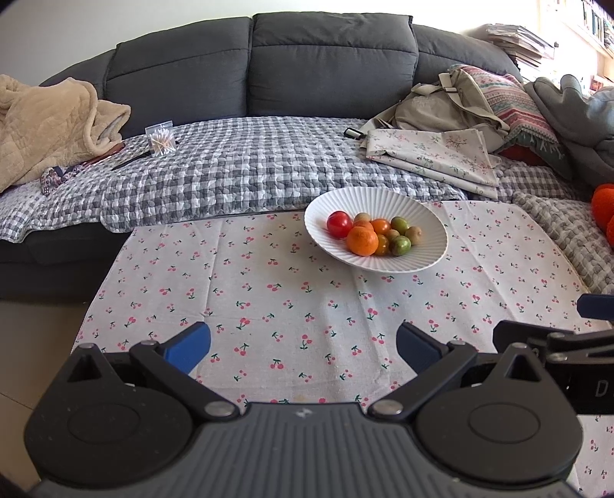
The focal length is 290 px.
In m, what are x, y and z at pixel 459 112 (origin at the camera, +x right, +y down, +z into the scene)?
(0.455, -0.424, 0.662)

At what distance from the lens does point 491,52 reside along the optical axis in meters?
0.757

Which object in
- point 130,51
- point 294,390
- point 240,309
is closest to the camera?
point 294,390

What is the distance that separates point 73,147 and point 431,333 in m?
1.088

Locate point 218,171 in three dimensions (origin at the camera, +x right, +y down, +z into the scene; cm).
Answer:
(-16.2, -16.4, 50.9)

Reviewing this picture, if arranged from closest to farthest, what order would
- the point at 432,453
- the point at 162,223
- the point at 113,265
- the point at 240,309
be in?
the point at 432,453 → the point at 240,309 → the point at 113,265 → the point at 162,223

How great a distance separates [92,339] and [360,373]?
1.112 feet

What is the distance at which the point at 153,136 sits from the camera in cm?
58.0

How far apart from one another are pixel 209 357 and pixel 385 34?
108.5 centimetres

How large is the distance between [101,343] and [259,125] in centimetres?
71.6

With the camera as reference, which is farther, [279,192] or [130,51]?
[130,51]

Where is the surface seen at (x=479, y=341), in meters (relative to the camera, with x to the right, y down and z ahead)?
(0.211, 0.101, 0.285)

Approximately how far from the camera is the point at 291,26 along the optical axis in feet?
2.530

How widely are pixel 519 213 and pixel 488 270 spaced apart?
0.209 metres

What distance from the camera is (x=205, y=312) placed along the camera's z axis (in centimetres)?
33.9

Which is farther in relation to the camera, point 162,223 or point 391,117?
point 391,117

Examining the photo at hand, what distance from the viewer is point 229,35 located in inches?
30.40

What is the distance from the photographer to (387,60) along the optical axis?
779mm

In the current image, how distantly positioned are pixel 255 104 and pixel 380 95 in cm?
42.5

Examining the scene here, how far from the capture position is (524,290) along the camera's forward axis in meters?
0.341

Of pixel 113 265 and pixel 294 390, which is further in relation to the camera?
pixel 113 265

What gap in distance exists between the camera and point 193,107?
2.744 ft

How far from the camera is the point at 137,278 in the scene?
0.383 metres
